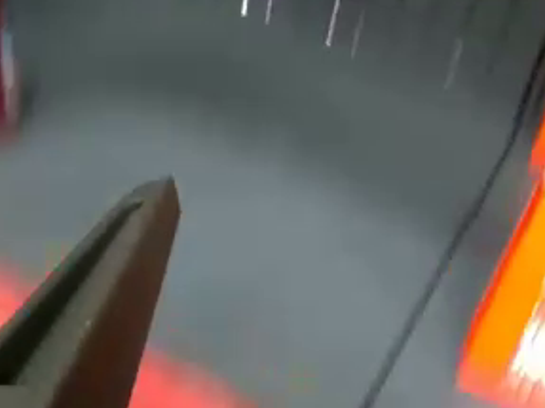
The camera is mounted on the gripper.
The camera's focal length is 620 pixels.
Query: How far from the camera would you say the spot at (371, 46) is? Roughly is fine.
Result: about 0.42 meters
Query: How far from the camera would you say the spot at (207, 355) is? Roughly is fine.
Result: about 0.23 meters
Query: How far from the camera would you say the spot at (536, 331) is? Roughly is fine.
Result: about 0.21 meters
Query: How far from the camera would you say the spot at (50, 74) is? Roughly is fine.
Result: about 0.36 meters
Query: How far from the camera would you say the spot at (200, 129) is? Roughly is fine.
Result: about 0.34 meters
